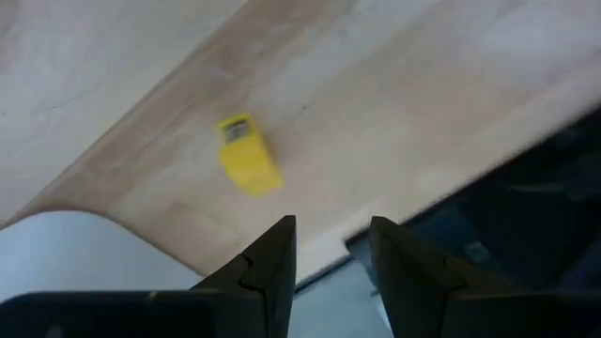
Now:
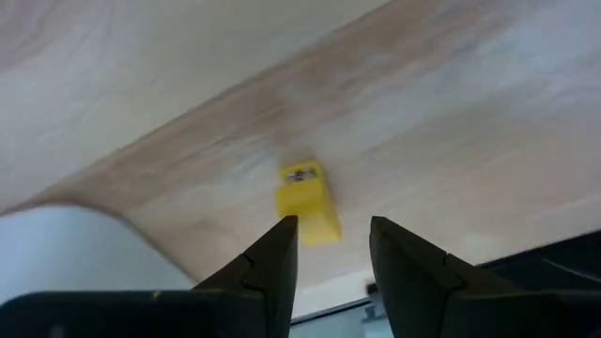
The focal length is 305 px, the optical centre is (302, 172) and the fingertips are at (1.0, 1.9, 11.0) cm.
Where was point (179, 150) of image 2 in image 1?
[139, 140]
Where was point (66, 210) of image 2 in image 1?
[55, 217]
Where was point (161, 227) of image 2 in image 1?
[142, 216]
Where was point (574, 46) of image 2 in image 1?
out of view
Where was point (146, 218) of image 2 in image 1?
[126, 210]
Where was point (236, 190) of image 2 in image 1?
[194, 167]
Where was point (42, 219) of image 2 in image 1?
[36, 228]
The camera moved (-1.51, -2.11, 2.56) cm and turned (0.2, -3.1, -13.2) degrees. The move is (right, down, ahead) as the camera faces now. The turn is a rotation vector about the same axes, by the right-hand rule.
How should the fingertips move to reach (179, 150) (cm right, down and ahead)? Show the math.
In image 1: (139, 140)
Lens distortion: small
With the camera's turn undone = (139, 140) rotated by (-0.2, 3.1, 13.2) degrees = (171, 108)
Shift in y = 108 - 150 = -42 px
Pixels from centre = 108 - 172 = -64 px
Depth = (focal length * move down - pixels from centre * move ahead) / shift = (305 * (-2.11) - (-64) * 2.56) / (-42) = (-643.55 - (-163.84)) / (-42) = -479.71 / (-42) = 11.4 cm
Right of the camera = (x - centre x) * depth / focal length = (179 - 302) * 11.4 / 305 = -4.6 cm
Down from the camera = (y - centre y) * depth / focal length = (150 - 172) * 11.4 / 305 = -0.8 cm
Offset = (right, down, depth) - fingertips = (-4.6, -0.8, 11.4) - (1.0, 1.9, 11.0) = (-5.6, -2.7, 0.4) cm
Between the fingers? no
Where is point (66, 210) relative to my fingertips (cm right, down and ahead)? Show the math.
In image 1: (55, 217)
Lens distortion: small
With the camera's turn undone = (55, 217) rotated by (-0.2, 3.1, 13.2) degrees = (77, 163)
Shift in y = 163 - 210 = -47 px
Pixels from centre = 163 - 172 = -9 px
Depth = (focal length * move down - pixels from centre * move ahead) / shift = (305 * (-2.11) - (-9) * 2.56) / (-47) = (-643.55 - (-23.04)) / (-47) = -620.51 / (-47) = 13.2 cm
Right of the camera: about -10.4 cm
Down from the camera: about 1.7 cm
Offset = (right, down, depth) - fingertips = (-10.4, 1.7, 13.2) - (1.0, 1.9, 11.0) = (-11.4, -0.2, 2.2) cm
Between the fingers? no
